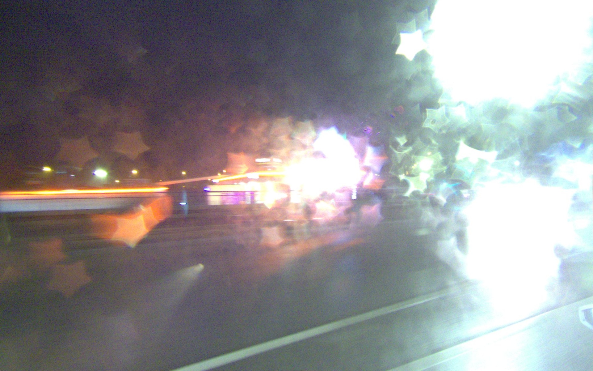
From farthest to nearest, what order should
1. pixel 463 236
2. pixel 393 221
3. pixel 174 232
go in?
1. pixel 393 221
2. pixel 463 236
3. pixel 174 232

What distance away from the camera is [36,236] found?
7.28 metres

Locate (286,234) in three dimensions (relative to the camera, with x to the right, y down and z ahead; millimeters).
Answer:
(-353, 1292, 8729)

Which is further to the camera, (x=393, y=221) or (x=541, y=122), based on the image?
(x=541, y=122)

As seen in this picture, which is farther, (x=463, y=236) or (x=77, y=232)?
(x=463, y=236)

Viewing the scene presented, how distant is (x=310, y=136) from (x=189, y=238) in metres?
6.81

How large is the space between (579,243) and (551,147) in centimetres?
2533

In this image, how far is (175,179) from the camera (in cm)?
3525

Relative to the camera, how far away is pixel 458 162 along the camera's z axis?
828 inches

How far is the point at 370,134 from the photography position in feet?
43.7

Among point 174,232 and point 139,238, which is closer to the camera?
point 139,238

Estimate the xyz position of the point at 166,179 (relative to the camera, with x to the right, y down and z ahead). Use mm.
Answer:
(-15154, -863, 34913)

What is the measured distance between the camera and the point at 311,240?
7.91m

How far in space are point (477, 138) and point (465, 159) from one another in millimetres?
2574

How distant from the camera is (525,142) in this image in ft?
74.0

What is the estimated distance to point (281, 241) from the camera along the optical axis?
768cm

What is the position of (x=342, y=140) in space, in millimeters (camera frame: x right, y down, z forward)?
(1963, -2000, 13482)

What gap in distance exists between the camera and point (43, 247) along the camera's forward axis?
237 inches

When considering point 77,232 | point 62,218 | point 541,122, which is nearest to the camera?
point 62,218

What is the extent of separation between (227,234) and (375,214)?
23.0 ft

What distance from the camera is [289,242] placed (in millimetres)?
7644

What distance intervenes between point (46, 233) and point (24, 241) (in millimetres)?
1607

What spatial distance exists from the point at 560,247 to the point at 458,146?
16.2 m
